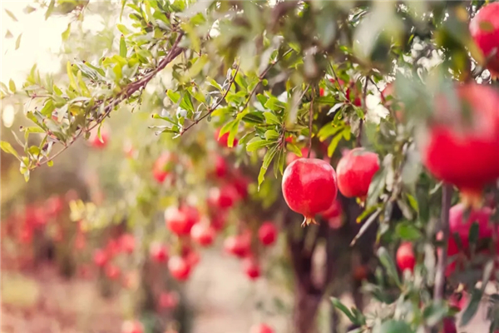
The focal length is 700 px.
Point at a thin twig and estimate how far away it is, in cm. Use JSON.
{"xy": [123, 95], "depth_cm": 106.1}
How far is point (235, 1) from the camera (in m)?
0.867
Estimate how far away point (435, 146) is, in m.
0.751
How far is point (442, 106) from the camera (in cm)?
71.1
